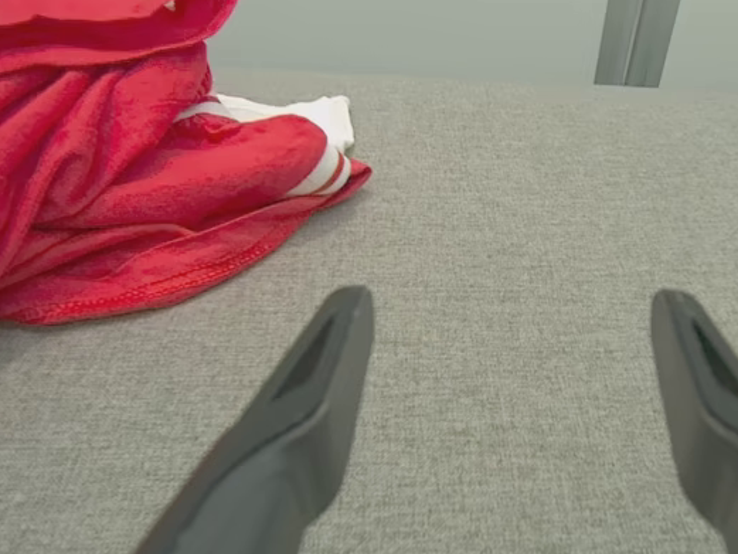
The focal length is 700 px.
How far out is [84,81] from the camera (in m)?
0.25

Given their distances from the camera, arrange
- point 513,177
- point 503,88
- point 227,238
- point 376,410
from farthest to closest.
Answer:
1. point 503,88
2. point 513,177
3. point 227,238
4. point 376,410

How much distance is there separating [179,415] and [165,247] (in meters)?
0.07

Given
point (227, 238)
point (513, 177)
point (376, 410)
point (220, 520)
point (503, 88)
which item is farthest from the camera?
point (503, 88)

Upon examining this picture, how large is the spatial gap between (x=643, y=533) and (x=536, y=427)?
44 mm

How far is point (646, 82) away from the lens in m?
0.73

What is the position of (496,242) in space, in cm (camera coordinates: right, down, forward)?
(5.2, -1.4, 27.8)

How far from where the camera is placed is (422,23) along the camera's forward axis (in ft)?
2.35

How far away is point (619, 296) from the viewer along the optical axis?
249mm

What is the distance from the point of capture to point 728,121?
1.241ft

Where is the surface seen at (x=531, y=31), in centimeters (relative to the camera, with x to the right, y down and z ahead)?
(17.1, -26.0, 70.9)

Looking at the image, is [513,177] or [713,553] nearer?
[713,553]

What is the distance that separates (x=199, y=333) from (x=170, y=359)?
0.043 ft

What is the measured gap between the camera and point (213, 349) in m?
0.24

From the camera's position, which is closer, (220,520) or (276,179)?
(220,520)

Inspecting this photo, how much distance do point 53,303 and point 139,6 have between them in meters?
0.11

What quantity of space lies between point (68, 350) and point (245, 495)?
0.613ft

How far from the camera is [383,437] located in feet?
0.68

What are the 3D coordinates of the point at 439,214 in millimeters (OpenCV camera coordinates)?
(30, -27, 294)

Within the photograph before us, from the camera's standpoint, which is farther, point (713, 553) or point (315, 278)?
point (315, 278)

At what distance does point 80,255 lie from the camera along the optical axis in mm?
255

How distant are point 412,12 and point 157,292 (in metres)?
0.55

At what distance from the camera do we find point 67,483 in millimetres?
205
